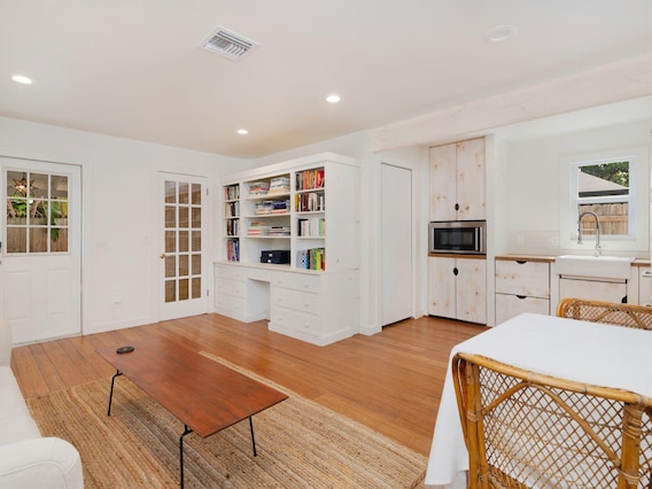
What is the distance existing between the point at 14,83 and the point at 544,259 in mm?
5306

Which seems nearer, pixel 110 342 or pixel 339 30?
pixel 339 30

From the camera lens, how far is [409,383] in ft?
9.30

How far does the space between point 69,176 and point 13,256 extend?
1.05 metres

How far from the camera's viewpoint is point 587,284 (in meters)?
3.83

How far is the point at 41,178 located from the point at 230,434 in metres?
3.70

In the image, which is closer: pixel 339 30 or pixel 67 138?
pixel 339 30

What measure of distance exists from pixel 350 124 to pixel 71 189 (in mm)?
3337

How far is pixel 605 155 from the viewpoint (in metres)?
4.16

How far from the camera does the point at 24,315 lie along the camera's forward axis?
3.75 metres

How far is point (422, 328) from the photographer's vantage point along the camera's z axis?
4.44 m

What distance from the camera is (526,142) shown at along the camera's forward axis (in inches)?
185

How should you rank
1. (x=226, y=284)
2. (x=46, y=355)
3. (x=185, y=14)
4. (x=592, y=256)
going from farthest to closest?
(x=226, y=284)
(x=592, y=256)
(x=46, y=355)
(x=185, y=14)

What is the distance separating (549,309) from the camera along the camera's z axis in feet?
13.3

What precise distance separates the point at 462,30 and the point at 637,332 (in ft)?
6.00

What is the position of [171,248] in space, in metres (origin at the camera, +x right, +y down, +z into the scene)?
(-2.15, 0.06, 4.85)

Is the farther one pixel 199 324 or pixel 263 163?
pixel 263 163

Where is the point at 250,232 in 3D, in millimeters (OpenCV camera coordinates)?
(-1058, -170, 4913)

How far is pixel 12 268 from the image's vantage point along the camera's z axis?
368cm

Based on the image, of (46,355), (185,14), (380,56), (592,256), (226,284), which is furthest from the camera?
(226,284)

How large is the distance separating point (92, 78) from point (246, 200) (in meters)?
2.42

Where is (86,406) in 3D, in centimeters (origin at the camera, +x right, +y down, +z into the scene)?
(-166, 113, 240)

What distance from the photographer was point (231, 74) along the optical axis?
2.64m
